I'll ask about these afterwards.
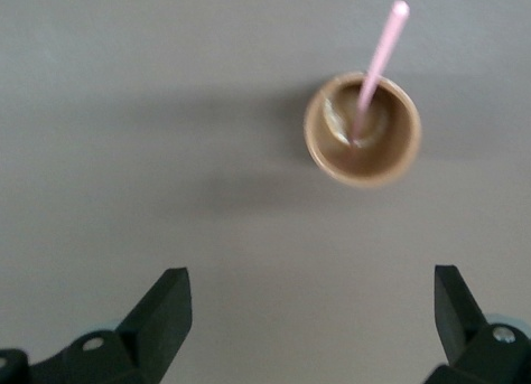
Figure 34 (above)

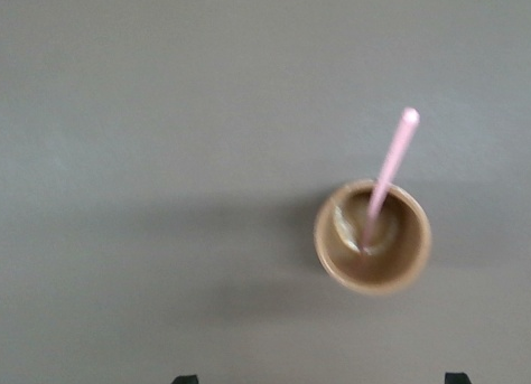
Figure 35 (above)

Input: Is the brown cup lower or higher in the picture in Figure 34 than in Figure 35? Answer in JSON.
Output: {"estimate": "higher"}
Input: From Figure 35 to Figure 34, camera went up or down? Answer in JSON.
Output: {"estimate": "down"}
